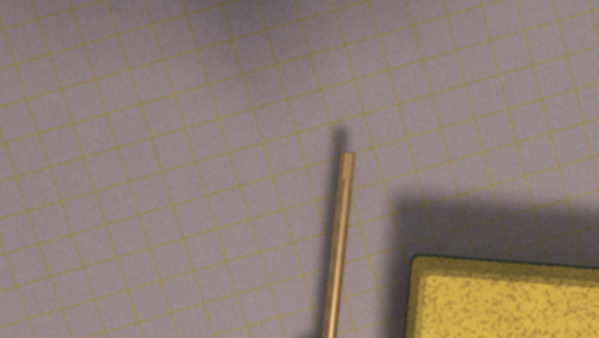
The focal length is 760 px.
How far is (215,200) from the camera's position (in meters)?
0.29

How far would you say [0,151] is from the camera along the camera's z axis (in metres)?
0.30

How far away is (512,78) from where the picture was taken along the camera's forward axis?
0.29 meters

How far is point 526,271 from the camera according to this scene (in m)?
0.27

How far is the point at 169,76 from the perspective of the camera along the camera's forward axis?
11.51 inches

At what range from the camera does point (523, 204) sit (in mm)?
289
